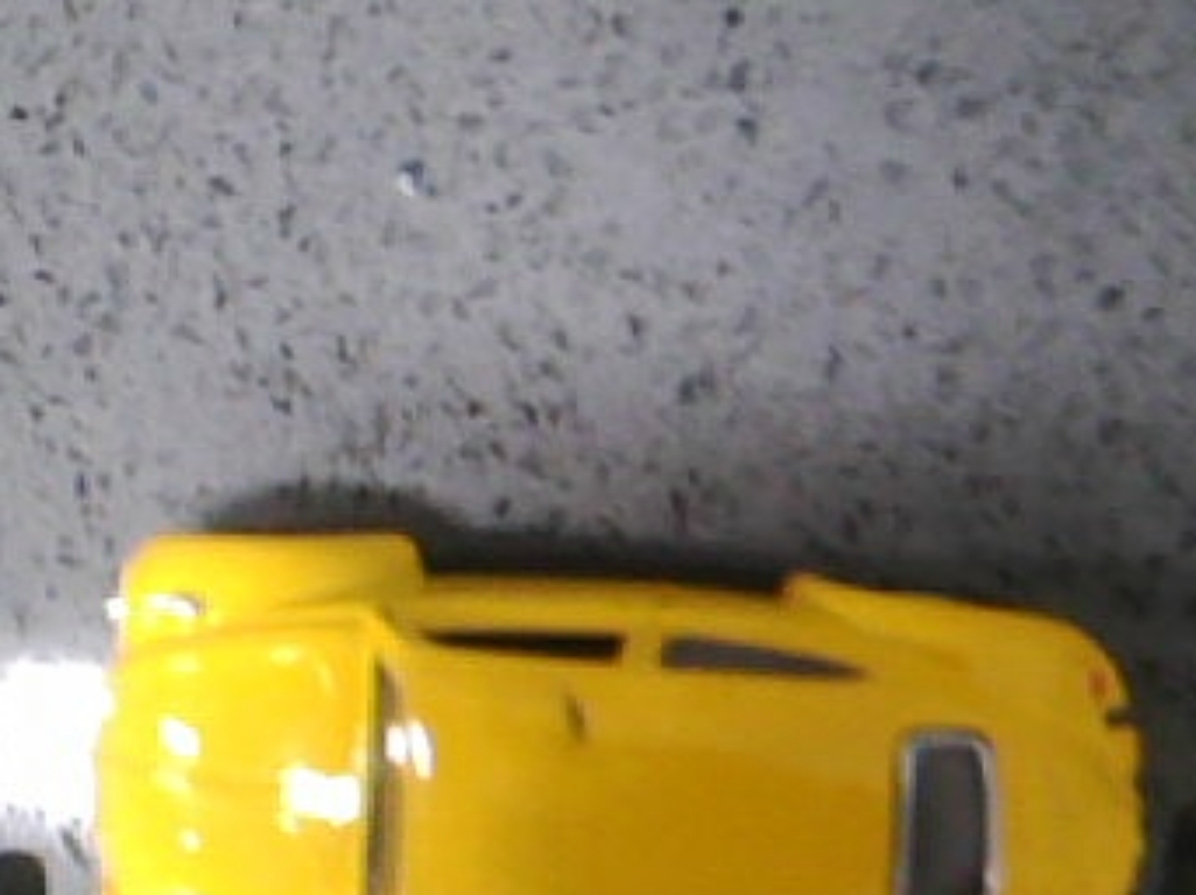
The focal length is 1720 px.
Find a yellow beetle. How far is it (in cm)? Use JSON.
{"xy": [809, 826], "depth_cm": 14.8}
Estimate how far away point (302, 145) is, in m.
0.191
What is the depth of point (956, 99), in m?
0.181
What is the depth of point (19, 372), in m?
0.196
